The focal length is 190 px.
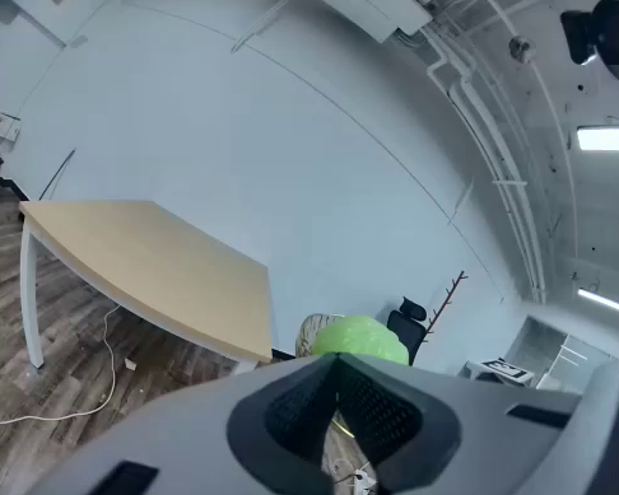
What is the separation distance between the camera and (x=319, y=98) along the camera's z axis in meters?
1.355

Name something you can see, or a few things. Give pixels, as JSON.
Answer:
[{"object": "vegetable", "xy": [357, 340]}]

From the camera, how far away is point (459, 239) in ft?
6.402

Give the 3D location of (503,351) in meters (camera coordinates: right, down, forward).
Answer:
(5.116, 2.784, 3.184)

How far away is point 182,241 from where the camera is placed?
97.0 centimetres

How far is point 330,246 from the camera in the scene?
5.253 feet

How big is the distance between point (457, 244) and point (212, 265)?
2.527 meters

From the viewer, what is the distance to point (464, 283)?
2.124 metres

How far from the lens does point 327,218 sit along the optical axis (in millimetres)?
1551

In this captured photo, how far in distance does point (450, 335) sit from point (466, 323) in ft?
1.348

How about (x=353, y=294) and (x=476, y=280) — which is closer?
(x=353, y=294)

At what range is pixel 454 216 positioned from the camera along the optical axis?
6.127ft

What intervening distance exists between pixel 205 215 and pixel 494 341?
561.9 cm

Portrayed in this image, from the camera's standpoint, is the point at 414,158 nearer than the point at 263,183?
No

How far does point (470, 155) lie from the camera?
1.775 metres

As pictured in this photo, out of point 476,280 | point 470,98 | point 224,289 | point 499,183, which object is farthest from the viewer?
point 476,280

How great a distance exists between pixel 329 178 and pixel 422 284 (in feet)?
5.051

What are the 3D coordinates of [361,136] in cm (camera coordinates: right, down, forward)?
(41.9, -95.5, 148.5)
